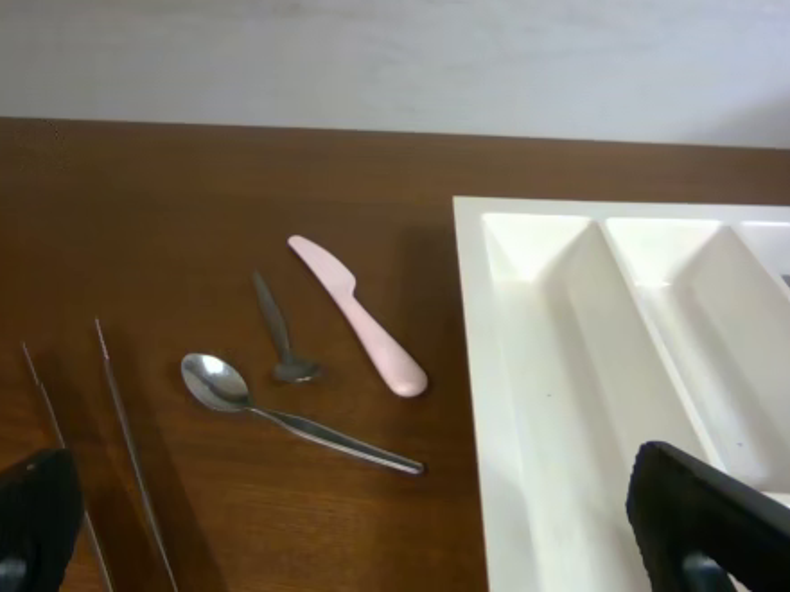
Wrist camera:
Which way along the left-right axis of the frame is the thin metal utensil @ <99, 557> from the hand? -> left
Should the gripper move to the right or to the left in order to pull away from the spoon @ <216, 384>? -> right
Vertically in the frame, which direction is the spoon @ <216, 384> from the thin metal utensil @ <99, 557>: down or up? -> up
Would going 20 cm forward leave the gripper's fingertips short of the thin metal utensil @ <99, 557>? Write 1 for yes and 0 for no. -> 0
